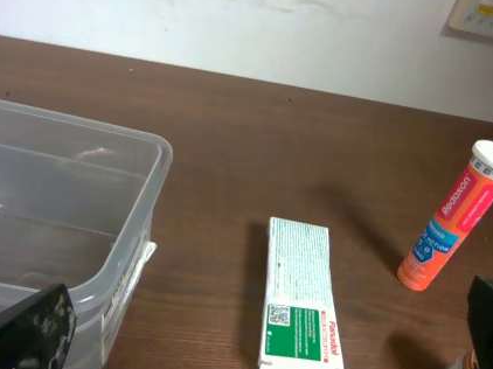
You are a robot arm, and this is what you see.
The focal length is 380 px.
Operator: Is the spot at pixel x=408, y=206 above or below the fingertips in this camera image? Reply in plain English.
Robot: The spot at pixel x=408, y=206 appears above the fingertips in the camera image.
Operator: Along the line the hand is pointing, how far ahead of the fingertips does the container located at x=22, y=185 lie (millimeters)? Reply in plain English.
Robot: Depth-wise, along the approach, the container located at x=22, y=185 lies in front of the fingers by 170 millimeters.
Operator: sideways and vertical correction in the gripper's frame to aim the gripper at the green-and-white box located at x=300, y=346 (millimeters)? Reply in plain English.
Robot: The alignment correction needed for the green-and-white box located at x=300, y=346 in the gripper's own frame is 27 millimeters right and 123 millimeters down.
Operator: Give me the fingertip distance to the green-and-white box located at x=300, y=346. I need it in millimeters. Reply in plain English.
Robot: The green-and-white box located at x=300, y=346 sits 156 millimeters from the gripper's fingertips.
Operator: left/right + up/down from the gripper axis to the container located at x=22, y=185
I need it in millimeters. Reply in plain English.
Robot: The in-plane displacement from the gripper axis to the container located at x=22, y=185 amounts to 170 millimeters left and 55 millimeters down.
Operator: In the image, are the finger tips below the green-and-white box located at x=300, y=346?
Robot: No.
